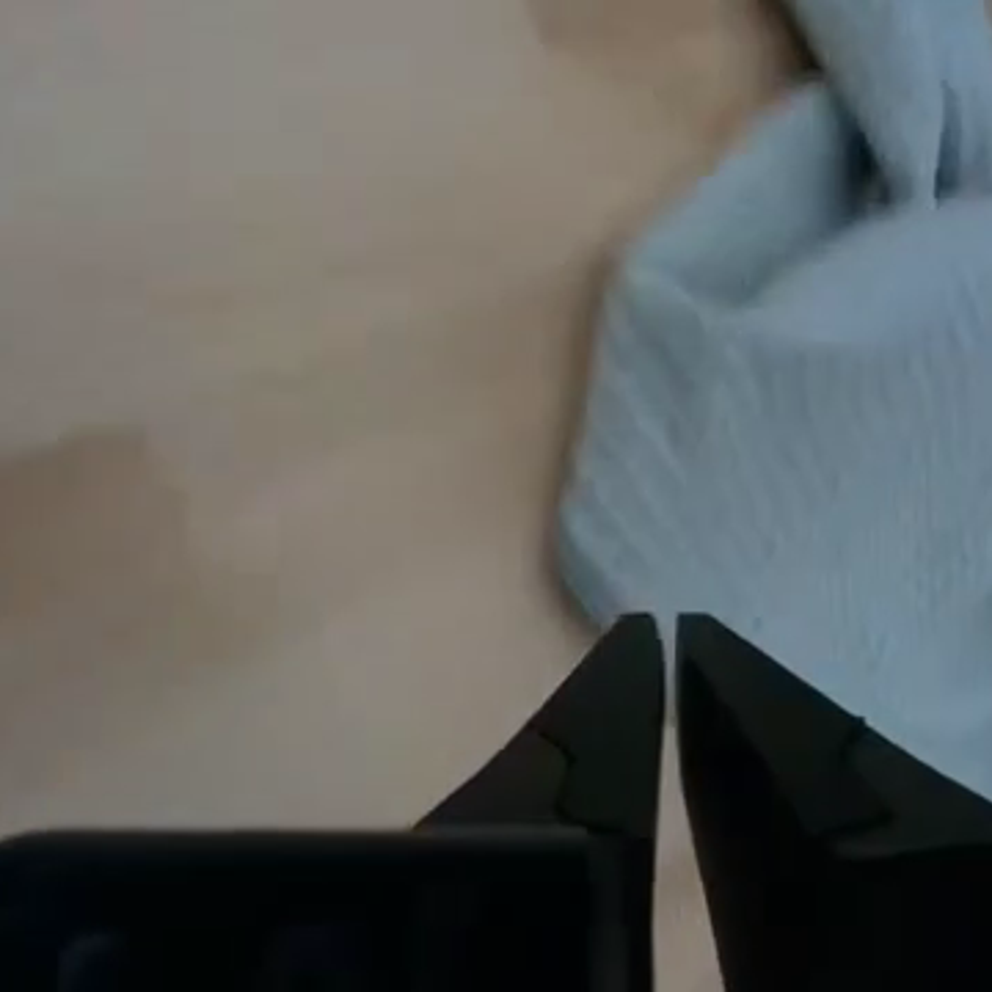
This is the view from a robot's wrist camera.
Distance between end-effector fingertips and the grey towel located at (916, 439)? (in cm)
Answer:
Approx. 15.9 cm
